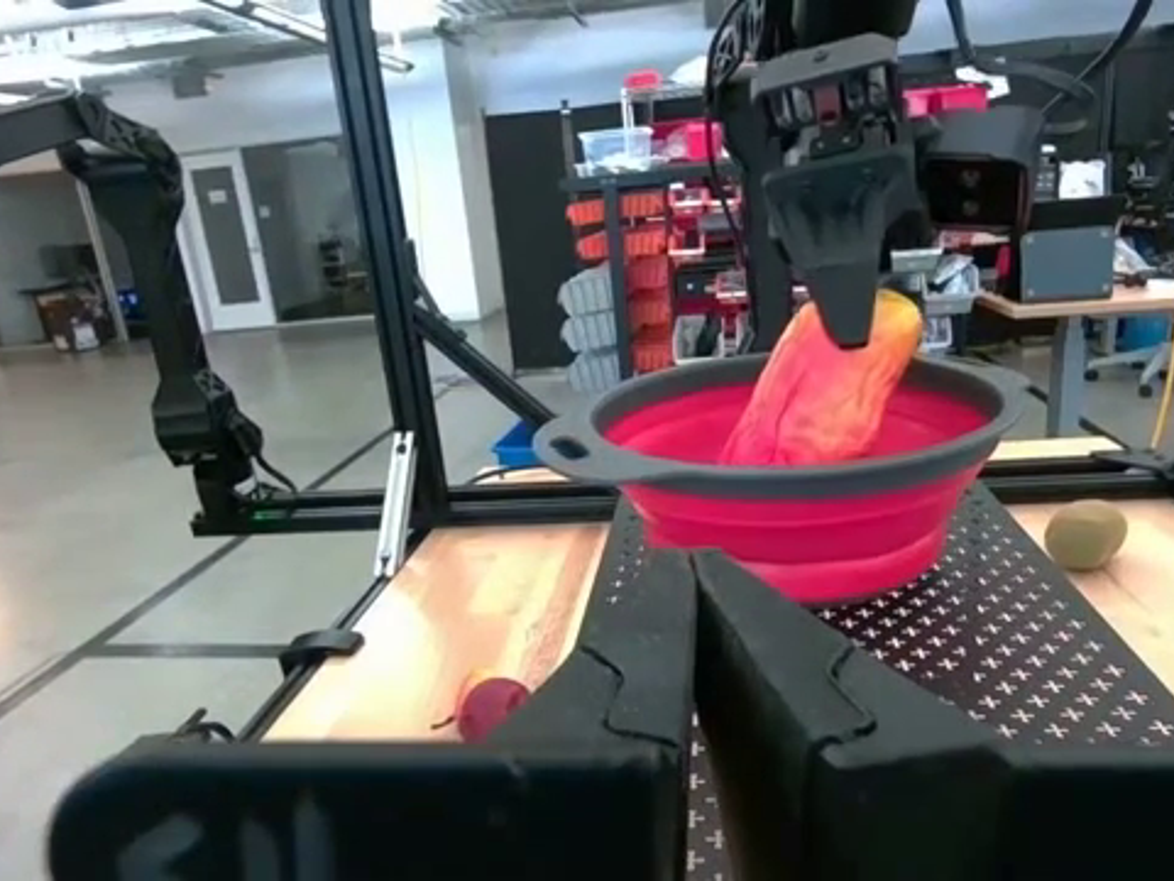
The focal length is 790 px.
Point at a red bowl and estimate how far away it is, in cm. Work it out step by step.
Location: (830, 527)
Edges: (577, 477), (969, 483)
Span in the image = sqrt((969 - 577)^2 + (483 - 477)^2) = 392 px
Physical span ≈ 15.3 cm
Distance = focal length * physical span / span in the image = 790 * 15.3 / 392 = 30.8 cm
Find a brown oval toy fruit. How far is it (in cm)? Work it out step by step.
Location: (1084, 534)
Edges: (1085, 500), (1085, 571)
Span in the image = 571 - 500 = 71 px
Physical span ≈ 5.7 cm
Distance = focal length * physical span / span in the image = 790 * 5.7 / 71 = 63.4 cm
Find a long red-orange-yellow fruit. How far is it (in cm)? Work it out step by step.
Location: (808, 424)
Edges: (771, 358), (881, 413)
Span in the image = sqrt((881 - 771)^2 + (413 - 358)^2) = 123 px
Physical span ≈ 5.1 cm
Distance = focal length * physical span / span in the image = 790 * 5.1 / 123 = 32.8 cm
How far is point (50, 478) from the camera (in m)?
4.17
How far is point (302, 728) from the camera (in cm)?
52.7
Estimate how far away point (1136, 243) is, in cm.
244.6
